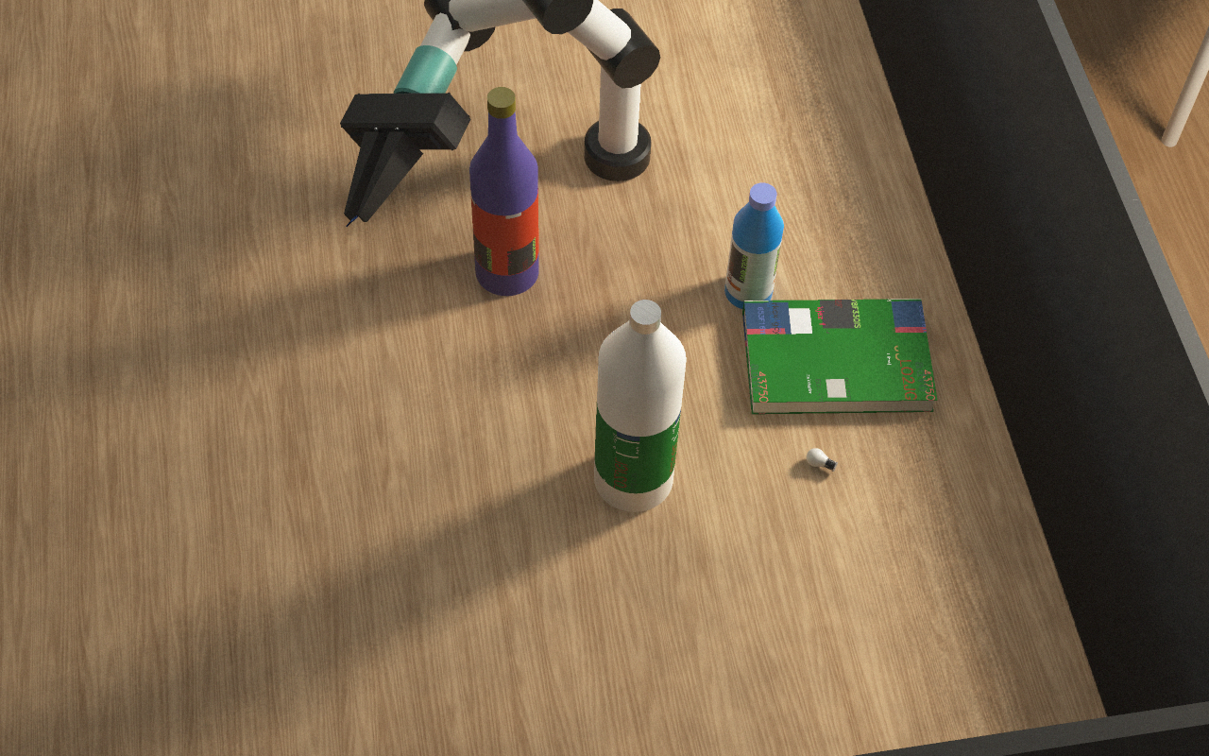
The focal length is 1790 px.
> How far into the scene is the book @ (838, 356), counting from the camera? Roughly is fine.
It's 206 cm away.
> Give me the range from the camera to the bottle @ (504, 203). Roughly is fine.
It's roughly 198 cm from the lens.
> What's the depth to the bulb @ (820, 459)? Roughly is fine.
199 cm or so.
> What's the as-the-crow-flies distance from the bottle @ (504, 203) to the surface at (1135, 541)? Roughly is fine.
roughly 81 cm
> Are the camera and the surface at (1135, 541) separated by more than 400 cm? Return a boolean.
false
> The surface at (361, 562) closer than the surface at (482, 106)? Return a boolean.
true
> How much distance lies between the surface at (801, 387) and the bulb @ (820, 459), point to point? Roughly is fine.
Around 9 cm, point to point.
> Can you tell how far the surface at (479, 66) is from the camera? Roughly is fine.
Maybe 233 cm.
